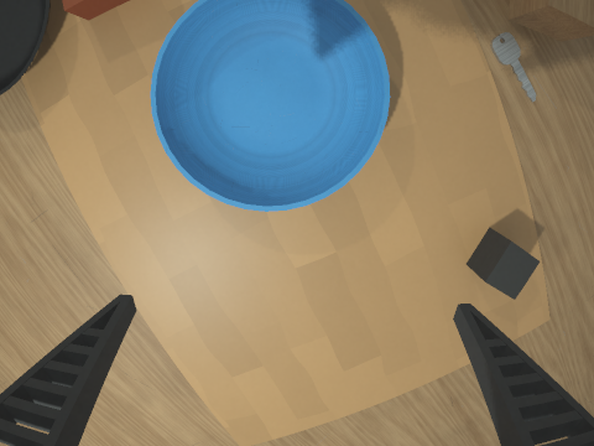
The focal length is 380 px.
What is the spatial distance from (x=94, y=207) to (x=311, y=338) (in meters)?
0.180

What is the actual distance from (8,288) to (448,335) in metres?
0.364

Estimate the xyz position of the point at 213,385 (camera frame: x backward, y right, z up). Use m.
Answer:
(-0.280, -0.066, -0.129)

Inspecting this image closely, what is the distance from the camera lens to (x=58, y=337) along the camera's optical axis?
0.270 metres

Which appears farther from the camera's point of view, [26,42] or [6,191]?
[6,191]

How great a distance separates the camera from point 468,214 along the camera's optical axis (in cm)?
24.4

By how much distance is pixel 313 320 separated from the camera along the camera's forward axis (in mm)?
264

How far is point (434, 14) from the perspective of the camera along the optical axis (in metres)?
0.207

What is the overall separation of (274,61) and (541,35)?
190 millimetres

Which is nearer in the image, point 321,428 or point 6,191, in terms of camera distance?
point 6,191

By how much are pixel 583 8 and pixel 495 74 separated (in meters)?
0.078

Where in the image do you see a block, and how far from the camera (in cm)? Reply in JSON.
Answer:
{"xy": [503, 263], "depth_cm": 22.0}

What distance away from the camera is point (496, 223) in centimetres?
24.6

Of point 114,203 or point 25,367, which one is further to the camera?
point 25,367

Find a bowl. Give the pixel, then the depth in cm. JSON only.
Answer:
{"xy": [270, 99], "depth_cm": 21.9}

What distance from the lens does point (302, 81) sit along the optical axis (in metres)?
0.216

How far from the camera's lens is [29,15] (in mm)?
196

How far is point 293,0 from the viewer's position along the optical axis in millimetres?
189

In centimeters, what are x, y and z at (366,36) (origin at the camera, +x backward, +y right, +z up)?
(-18.6, 3.7, 10.0)

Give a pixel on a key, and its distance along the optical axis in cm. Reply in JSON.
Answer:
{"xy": [510, 57], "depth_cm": 21.2}
